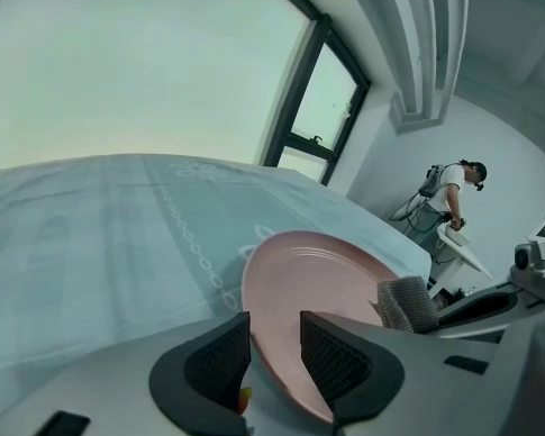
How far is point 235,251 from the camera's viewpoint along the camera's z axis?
222 millimetres

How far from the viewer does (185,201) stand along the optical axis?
29.4cm

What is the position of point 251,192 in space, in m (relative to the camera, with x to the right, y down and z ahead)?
(-0.055, -0.065, 0.431)

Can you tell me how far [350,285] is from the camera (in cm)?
22.2

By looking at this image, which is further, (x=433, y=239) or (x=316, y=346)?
(x=433, y=239)

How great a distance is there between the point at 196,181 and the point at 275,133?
2.968ft

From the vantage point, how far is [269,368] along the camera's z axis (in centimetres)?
8.7

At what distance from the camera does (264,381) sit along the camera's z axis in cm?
9.6

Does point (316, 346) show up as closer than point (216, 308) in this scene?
Yes

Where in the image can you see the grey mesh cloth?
(407, 303)

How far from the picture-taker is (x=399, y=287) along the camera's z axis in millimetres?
110

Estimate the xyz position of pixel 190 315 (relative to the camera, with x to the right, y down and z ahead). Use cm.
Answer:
(-7.3, 8.5, 12.9)

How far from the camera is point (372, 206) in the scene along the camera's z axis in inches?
94.06

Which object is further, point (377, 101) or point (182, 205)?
point (377, 101)

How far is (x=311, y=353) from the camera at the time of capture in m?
0.080

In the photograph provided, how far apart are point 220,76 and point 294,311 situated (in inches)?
41.88

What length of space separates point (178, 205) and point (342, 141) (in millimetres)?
1841

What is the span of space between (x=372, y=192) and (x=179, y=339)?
283.0cm
